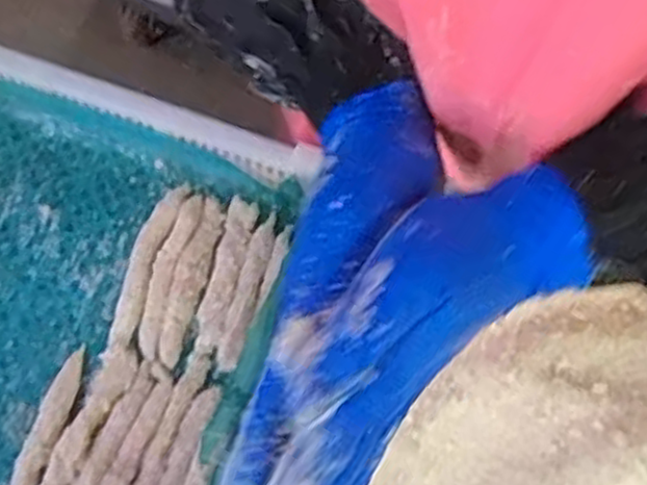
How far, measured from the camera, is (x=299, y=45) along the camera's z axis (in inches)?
12.77

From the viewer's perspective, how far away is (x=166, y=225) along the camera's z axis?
21.61 inches

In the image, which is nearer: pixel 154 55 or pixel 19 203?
pixel 19 203

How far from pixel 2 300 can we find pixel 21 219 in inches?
2.40

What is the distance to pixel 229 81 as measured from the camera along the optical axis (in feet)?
5.445

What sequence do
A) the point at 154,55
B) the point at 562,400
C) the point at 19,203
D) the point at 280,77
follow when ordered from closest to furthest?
the point at 280,77 < the point at 562,400 < the point at 19,203 < the point at 154,55

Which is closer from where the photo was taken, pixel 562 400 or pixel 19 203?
pixel 562 400

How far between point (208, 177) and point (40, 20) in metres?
1.334

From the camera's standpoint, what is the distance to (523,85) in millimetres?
285

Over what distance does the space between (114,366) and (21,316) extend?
0.078m

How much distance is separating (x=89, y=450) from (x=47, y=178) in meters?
0.203

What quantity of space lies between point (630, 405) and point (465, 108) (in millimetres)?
277

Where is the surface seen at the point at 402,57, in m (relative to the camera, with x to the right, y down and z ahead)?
(0.034, -0.079, 0.329)

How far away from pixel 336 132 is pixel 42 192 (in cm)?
32.0

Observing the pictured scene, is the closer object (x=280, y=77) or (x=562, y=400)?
(x=280, y=77)

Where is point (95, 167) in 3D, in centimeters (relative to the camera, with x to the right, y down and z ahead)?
(-17.1, -5.6, 57.0)

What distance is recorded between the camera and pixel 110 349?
1.710 feet

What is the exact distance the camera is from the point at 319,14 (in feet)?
1.047

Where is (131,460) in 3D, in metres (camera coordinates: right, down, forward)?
(-0.127, 0.145, 0.496)

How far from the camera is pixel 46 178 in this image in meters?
0.566

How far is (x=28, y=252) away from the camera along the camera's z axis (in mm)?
547

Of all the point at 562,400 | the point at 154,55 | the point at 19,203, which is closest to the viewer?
the point at 562,400

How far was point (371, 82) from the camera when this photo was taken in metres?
0.328
